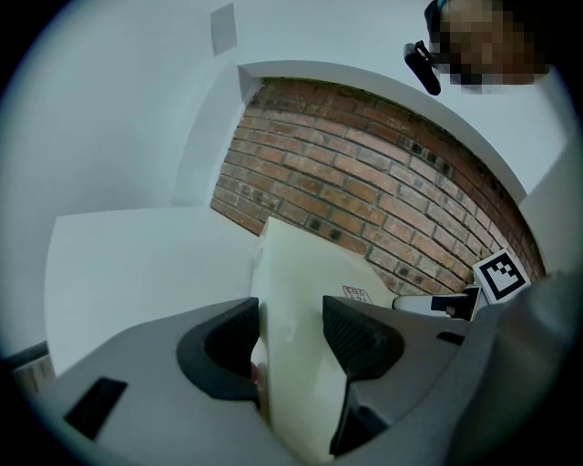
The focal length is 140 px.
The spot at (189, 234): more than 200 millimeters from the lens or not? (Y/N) Y
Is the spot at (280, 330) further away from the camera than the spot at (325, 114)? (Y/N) N
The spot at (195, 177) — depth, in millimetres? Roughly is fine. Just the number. 515
